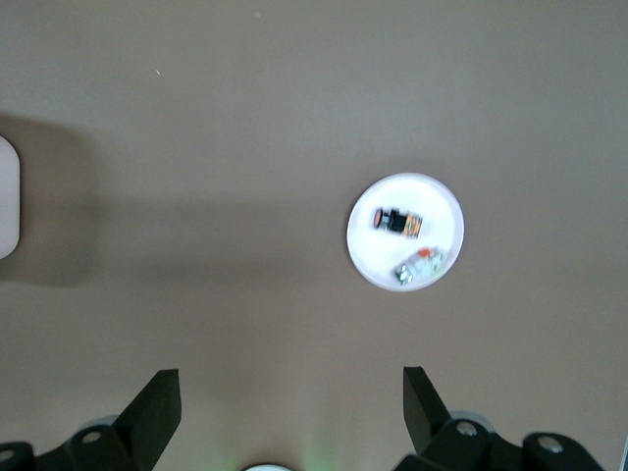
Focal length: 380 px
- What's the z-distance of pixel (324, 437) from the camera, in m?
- 0.689 m
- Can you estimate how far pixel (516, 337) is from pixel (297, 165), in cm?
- 47.8 cm
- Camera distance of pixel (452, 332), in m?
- 0.652 m
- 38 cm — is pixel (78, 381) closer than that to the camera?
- no
